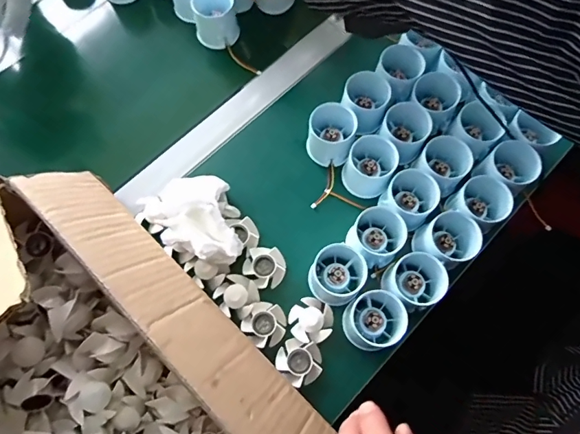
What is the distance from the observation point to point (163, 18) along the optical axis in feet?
2.009

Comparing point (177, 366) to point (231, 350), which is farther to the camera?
point (231, 350)

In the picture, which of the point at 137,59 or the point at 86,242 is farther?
the point at 137,59

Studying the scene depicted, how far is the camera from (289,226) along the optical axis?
0.474 metres

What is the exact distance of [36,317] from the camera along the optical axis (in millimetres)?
379

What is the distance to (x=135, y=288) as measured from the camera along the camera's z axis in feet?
1.100

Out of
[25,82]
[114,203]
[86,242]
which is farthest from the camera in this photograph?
[25,82]

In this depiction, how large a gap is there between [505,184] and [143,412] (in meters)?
0.413

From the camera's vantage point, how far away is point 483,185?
451 mm

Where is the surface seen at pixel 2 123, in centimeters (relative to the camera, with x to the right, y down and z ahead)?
(-50.5, -16.5, 73.5)

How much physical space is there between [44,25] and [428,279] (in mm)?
683

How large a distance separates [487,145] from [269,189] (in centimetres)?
24.8

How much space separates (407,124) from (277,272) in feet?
0.751

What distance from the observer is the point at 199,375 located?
310 millimetres

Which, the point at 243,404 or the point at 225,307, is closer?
the point at 243,404

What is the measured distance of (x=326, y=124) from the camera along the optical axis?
493 millimetres

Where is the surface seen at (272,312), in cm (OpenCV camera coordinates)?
(-1.8, 9.6, 42.0)

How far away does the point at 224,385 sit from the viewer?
31.7 centimetres

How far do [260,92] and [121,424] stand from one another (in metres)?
0.405

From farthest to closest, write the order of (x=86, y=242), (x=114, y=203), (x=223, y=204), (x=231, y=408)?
(x=223, y=204) → (x=114, y=203) → (x=86, y=242) → (x=231, y=408)

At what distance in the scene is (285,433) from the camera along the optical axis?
31.4 cm

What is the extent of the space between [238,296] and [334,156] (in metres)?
0.191

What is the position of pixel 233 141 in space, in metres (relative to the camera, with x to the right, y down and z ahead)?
(-0.073, -0.097, 0.539)
